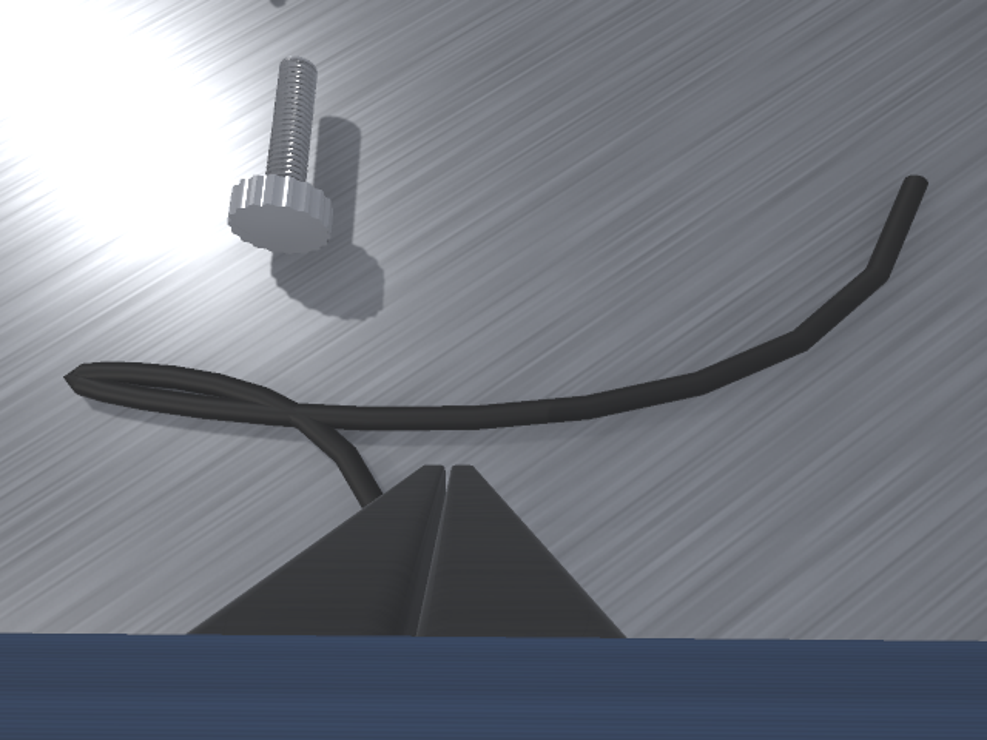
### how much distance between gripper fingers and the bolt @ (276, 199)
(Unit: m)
0.078 m.

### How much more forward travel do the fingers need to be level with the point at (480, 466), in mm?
28 mm.

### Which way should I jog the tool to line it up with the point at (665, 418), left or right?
Right.

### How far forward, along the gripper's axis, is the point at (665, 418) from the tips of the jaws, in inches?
1.3 in.

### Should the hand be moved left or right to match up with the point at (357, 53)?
Left.

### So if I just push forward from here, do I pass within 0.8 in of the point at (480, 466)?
Yes.

